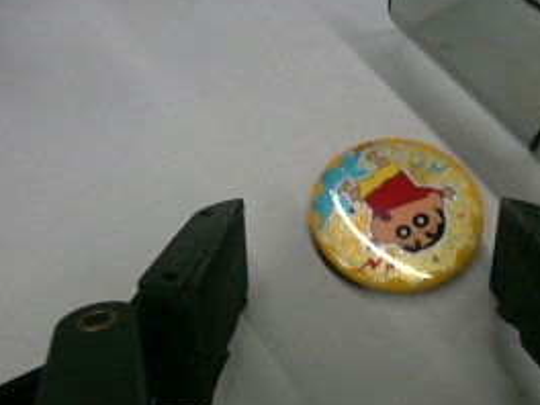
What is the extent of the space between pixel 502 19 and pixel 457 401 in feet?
0.281

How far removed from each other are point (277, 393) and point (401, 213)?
0.051 metres

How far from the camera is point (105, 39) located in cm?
16.0

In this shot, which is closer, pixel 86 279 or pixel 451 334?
pixel 451 334

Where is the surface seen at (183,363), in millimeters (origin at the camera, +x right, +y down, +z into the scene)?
(-12, 23, 66)

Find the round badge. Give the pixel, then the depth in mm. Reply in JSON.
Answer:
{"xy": [397, 213], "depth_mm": 107}

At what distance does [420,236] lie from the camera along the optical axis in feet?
0.340

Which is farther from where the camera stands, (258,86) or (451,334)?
(258,86)

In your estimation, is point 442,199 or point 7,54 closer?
point 442,199

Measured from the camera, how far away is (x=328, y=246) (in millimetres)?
108

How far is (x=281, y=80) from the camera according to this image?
14.1 cm

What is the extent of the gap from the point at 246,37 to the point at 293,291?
89 millimetres

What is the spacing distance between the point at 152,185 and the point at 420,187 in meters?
0.073

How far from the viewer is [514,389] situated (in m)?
0.091

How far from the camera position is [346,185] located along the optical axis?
114 mm

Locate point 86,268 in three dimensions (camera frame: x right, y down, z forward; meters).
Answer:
(-0.046, 0.017, 0.120)

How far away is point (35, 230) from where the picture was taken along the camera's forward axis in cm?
12.8

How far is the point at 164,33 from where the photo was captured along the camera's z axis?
158 millimetres
